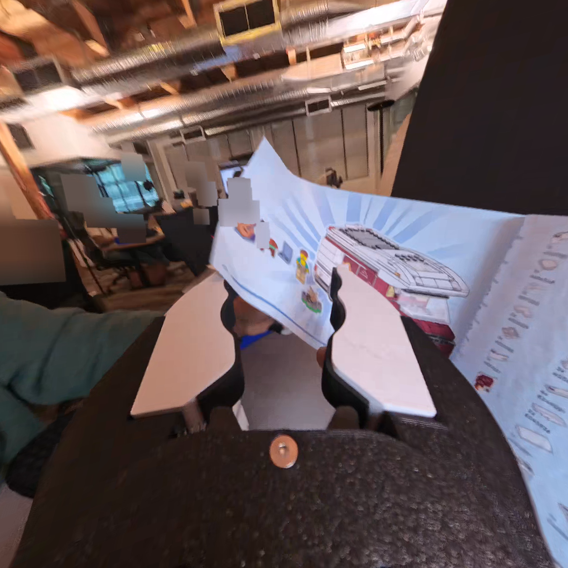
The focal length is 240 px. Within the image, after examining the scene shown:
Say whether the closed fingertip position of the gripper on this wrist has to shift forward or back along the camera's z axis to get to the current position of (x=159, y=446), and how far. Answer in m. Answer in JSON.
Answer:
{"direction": "back", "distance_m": 0.091}

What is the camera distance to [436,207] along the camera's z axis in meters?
0.170

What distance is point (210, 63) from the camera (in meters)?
3.024

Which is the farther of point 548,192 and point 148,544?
point 548,192

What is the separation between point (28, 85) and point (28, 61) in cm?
25.4

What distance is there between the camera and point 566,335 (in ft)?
0.324

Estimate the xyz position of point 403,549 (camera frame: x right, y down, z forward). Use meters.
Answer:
(0.019, 0.042, 0.038)

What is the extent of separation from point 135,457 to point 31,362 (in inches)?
19.37

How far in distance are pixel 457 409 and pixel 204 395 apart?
0.215 feet

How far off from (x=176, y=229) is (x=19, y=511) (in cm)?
103.3

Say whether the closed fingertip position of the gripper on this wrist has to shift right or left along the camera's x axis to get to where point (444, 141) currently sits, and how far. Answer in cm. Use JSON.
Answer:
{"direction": "right", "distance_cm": 12.5}

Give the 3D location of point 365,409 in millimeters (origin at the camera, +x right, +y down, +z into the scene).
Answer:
(22, 34, 65)

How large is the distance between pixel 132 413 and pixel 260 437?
1.34 inches

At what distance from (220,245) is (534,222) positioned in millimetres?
152

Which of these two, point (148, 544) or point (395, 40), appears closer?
point (148, 544)

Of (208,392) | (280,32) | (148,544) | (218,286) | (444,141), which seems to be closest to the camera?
(148,544)

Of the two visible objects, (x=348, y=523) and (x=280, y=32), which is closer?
(x=348, y=523)

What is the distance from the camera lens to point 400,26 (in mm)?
3856

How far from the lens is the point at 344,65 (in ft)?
14.717

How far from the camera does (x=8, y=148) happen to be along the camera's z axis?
3931 mm

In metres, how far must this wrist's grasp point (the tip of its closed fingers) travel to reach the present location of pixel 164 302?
3.329

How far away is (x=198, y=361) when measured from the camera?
0.074 meters

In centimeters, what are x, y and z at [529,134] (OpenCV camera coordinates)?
(13.1, -8.0, 12.7)

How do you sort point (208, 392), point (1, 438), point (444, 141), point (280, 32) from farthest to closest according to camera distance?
1. point (280, 32)
2. point (1, 438)
3. point (444, 141)
4. point (208, 392)

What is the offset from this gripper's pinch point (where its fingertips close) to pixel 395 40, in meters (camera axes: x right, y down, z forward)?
(1.899, -4.145, 3.928)

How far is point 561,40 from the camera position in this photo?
0.384 ft

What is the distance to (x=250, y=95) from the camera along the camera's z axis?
16.344 feet
